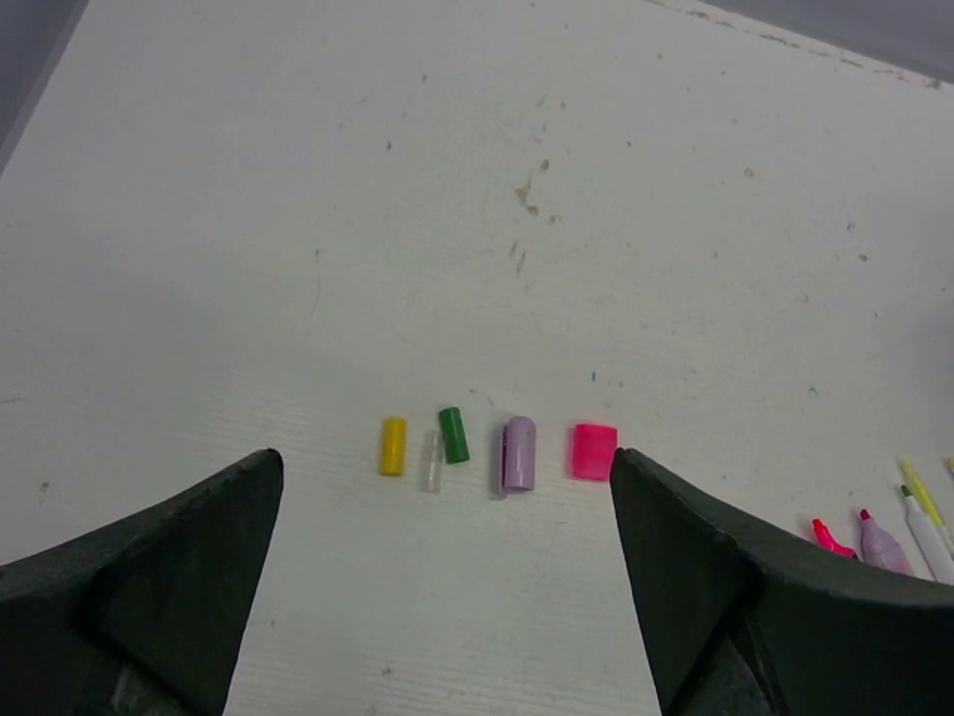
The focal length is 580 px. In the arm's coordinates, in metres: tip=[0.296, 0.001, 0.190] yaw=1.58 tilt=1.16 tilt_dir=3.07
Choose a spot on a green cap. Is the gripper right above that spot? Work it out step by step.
Green cap: at (452, 425)
Spot straight below the gripper: (407, 506)
Error right in the picture: about 0.023 m
Error up in the picture: about 0.044 m
Picture right, in the arm's axes = (cos(yaw), sin(yaw)) = (cos(1.58), sin(1.58)) = (-0.009, 1.000)
Picture up, in the arm's axes = (-sin(yaw), cos(yaw)) = (-1.000, -0.009)
Move = error right * picture right + error up * picture up = 0.023 * (-0.009, 1.000) + 0.044 * (-1.000, -0.009) = (-0.044, 0.023) m
Target = tip + move = (0.296, 0.001) + (-0.044, 0.023) = (0.252, 0.024) m
Distance to move = sqrt((-0.044)^2 + 0.023^2) = 0.050 m
Lined up (within 0.02 m)? 0.050 >= 0.02, so no
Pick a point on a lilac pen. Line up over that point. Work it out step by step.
Lilac pen: at (883, 551)
Spot straight below the gripper: (407, 506)
Error right in the picture: about 0.292 m
Error up in the picture: about -0.025 m
Picture right, in the arm's axes = (cos(yaw), sin(yaw)) = (cos(1.58), sin(1.58)) = (-0.009, 1.000)
Picture up, in the arm's axes = (-sin(yaw), cos(yaw)) = (-1.000, -0.009)
Move = error right * picture right + error up * picture up = 0.292 * (-0.009, 1.000) + (-0.025) * (-1.000, -0.009) = (0.022, 0.292) m
Target = tip + move = (0.296, 0.001) + (0.022, 0.292) = (0.318, 0.293) m
Distance to move = sqrt(0.022^2 + 0.292^2) = 0.293 m
Lined up before the move (within 0.02 m)? 0.293 >= 0.02, so no
